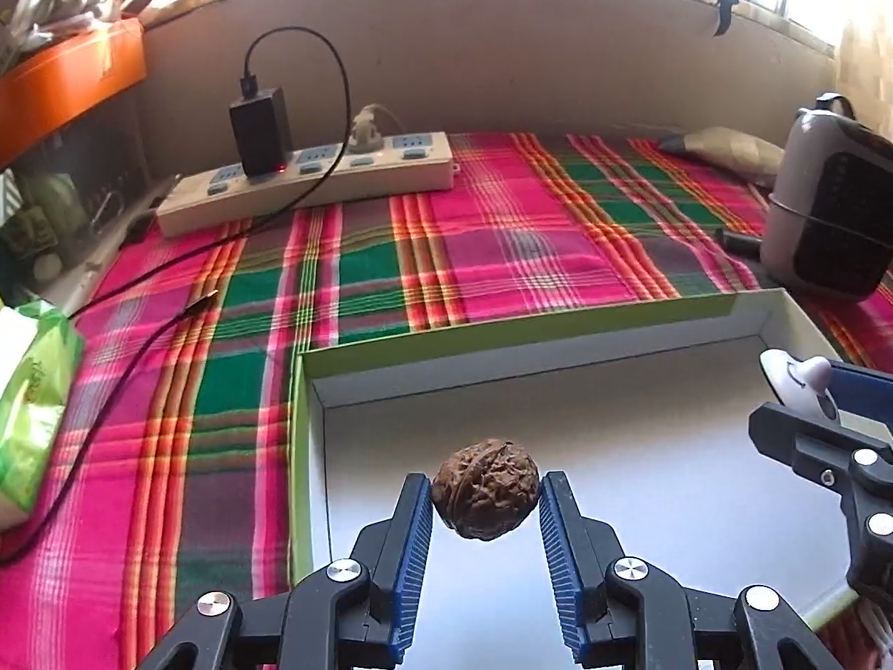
**Question:** Camera distance of the power strip in centimeters?
**Answer:** The depth of the power strip is 30.2 cm.

**Question:** Give your best guess for how wide the walnut is. In centimeters, please.
**Answer:** The walnut has a width of 2.9 cm.

**Question:** Range to the plaid cloth in centimeters?
**Answer:** Relative to the camera, the plaid cloth sits at a depth of 14.8 cm.

**Question:** Please tell me the depth of the walnut as seen from the camera. In centimeters, please.
**Answer:** From the viewpoint of this photo, the walnut is 10.9 cm away.

